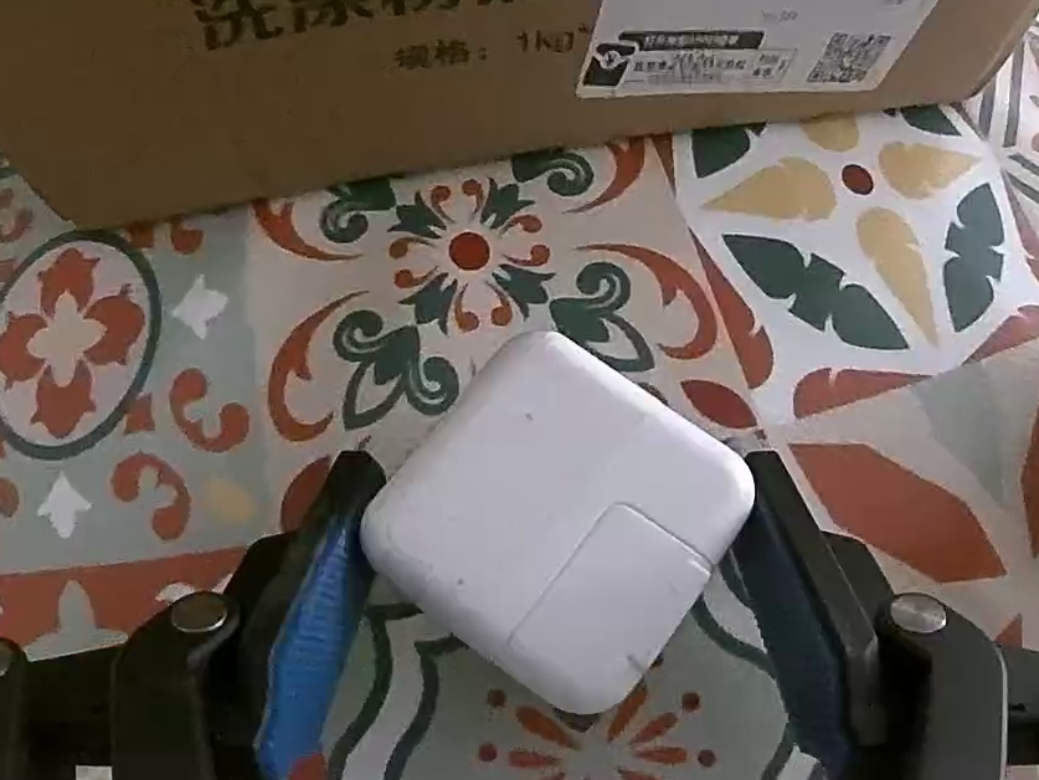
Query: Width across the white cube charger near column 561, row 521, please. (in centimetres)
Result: 4.2 centimetres
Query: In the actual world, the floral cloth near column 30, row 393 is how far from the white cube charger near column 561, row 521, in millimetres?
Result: 119 millimetres
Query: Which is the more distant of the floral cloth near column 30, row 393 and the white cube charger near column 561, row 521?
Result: the floral cloth
